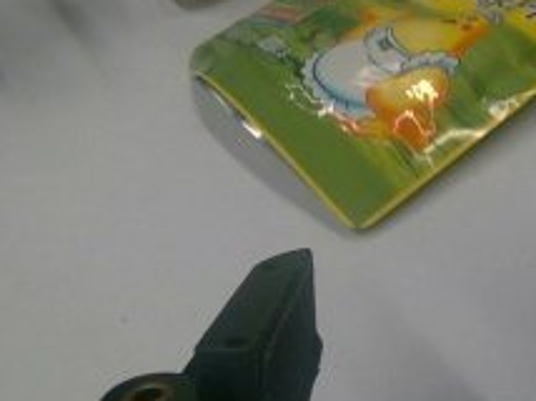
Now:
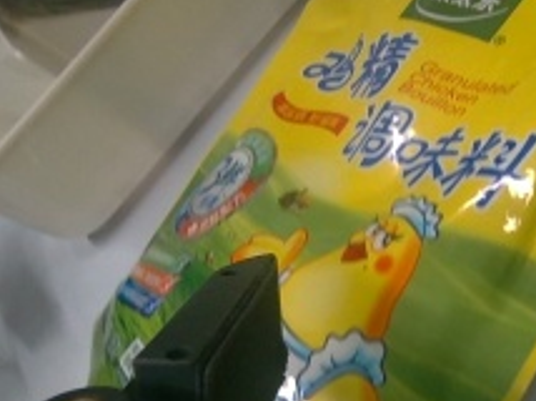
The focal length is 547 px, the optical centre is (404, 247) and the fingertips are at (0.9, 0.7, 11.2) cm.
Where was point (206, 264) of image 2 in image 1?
[335, 11]
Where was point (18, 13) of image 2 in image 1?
out of view
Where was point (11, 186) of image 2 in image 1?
out of view
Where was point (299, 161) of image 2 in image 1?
out of view
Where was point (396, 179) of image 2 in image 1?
[473, 4]
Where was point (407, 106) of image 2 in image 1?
out of view
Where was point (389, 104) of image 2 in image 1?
out of view
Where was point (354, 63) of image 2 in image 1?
out of view
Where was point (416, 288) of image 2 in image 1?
[483, 42]
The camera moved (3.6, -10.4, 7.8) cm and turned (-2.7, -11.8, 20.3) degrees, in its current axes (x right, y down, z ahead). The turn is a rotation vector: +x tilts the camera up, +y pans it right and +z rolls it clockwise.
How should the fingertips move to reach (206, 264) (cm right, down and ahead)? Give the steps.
Match in image 1: (335, 11)
Lens distortion: small
Corrected for the turn = (335, 11) rotated by (2.7, 11.8, -20.3) degrees = (363, 5)
Parallax in y = 5 - 264 = -259 px
Pixels from centre = 5 - 247 = -242 px
Depth = (focal length × move down - pixels from centre × move ahead) / parallax = (547 × (-10.4) - (-242) × 7.8) / (-259) = (-5688.8 - (-1887.6)) / (-259) = -3801.2 / (-259) = 14.7 cm
Right of the camera = (x - centre x) × depth / focal length = (206 - 404) × 14.7 / 547 = -5.3 cm
Down from the camera = (y - centre y) × depth / focal length = (264 - 247) × 14.7 / 547 = 0.5 cm
From the fingertips = (right, down, depth) - fingertips = (-5.3, 0.5, 14.7) - (0.9, 0.7, 11.2) = (-6.2, -0.2, 3.5) cm
If I closed now, would that point be between the fingertips? no
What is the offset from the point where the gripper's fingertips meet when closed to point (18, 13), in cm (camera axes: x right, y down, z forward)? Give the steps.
Match in image 1: out of view, so can't triangulate
Estimated depth ≈ 24.1 cm
Right of the camera ≈ -17.2 cm
Down from the camera ≈ -10.4 cm
From the fingertips = (right, down, depth) - fingertips = (-17.2, -10.4, 24.1) - (0.9, 0.7, 11.2) = (-18.1, -11.1, 12.9) cm
If I closed now, would that point be between the fingertips? no
